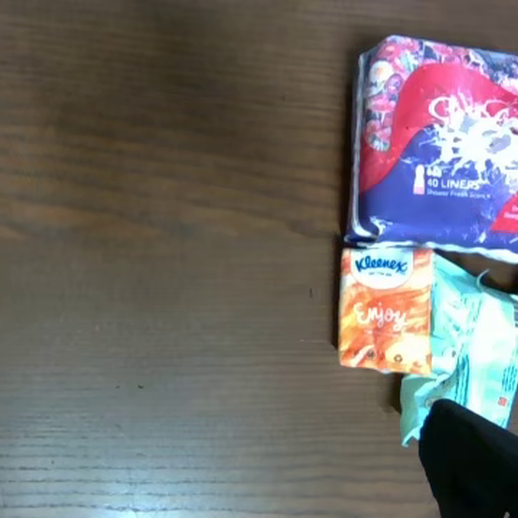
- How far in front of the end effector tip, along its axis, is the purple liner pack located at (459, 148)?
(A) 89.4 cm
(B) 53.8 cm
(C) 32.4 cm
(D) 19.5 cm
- (D)
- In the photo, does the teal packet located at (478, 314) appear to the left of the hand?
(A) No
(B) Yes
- (A)
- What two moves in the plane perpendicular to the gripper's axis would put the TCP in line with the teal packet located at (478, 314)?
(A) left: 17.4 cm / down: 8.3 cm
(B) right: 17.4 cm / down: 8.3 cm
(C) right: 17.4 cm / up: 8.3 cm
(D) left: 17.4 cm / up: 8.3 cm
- (B)
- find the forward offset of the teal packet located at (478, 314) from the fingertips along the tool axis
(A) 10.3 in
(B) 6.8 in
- (B)
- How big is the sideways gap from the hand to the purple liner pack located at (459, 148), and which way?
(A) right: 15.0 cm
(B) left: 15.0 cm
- (A)
